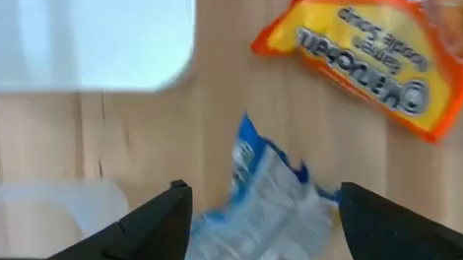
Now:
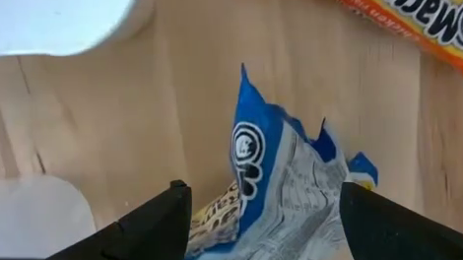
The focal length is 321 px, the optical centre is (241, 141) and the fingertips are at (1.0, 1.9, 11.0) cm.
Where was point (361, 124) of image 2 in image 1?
[338, 168]
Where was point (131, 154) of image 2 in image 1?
[165, 171]
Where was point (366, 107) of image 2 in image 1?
[342, 155]
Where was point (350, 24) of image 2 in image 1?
[330, 92]
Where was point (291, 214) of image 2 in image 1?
[270, 212]
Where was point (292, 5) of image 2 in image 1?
[289, 77]
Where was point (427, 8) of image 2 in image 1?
[376, 84]
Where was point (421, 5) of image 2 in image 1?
[372, 81]
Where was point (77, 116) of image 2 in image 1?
[132, 139]
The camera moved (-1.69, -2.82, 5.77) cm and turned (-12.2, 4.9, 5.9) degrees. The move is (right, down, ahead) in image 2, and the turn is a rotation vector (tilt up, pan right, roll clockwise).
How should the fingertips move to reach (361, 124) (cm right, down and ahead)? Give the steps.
In image 1: (338, 168)
Lens distortion: small
Without the rotation = (338, 168) rotated by (12.2, -4.9, -5.9) degrees = (308, 91)
Shift in x = 308 - 361 = -53 px
Pixels from centre = 308 - 241 = 67 px
Depth = (focal length * move right - pixels from centre * move ahead) / shift = (321 * (-1.69) - 67 * 5.77) / (-53) = (-542.49 - 386.59) / (-53) = -929.08 / (-53) = 17.5 cm
Right of the camera = (x - centre x) * depth / focal length = (361 - 241) * 17.5 / 321 = 6.5 cm
Down from the camera = (y - centre y) * depth / focal length = (124 - 141) * 17.5 / 321 = -0.9 cm
Offset = (right, down, depth) - fingertips = (6.5, -0.9, 17.5) - (1.0, 1.9, 11.0) = (5.5, -2.8, 6.5) cm
Between the fingers? no
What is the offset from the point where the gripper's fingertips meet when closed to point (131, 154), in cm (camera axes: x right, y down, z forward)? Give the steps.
In image 1: (165, 171)
Lens distortion: small
Without the rotation = (165, 171) rotated by (12.2, -4.9, -5.9) degrees = (135, 112)
Shift in y = 112 - 154 = -42 px
Pixels from centre = 112 - 141 = -29 px
Depth = (focal length * move down - pixels from centre * move ahead) / shift = (321 * (-2.82) - (-29) * 5.77) / (-42) = (-905.22 - (-167.33)) / (-42) = -737.89 / (-42) = 17.6 cm
Right of the camera = (x - centre x) * depth / focal length = (131 - 241) * 17.6 / 321 = -6.0 cm
Down from the camera = (y - centre y) * depth / focal length = (154 - 141) * 17.6 / 321 = 0.7 cm
Offset = (right, down, depth) - fingertips = (-6.0, 0.7, 17.6) - (1.0, 1.9, 11.0) = (-7.0, -1.2, 6.6) cm
Between the fingers? no
